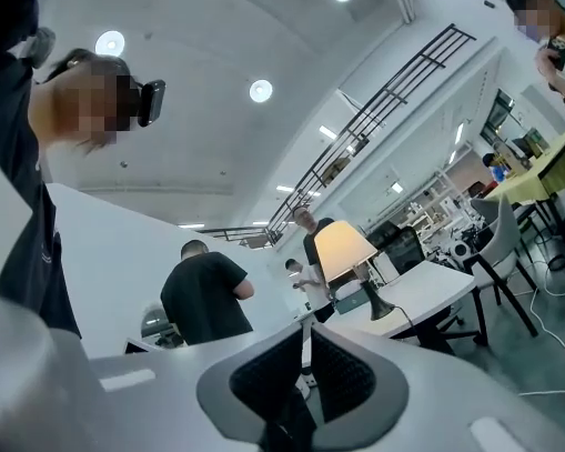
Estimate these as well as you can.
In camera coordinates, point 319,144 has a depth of 4.91 m.
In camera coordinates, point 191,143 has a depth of 3.97 m.
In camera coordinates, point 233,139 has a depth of 4.29 m.
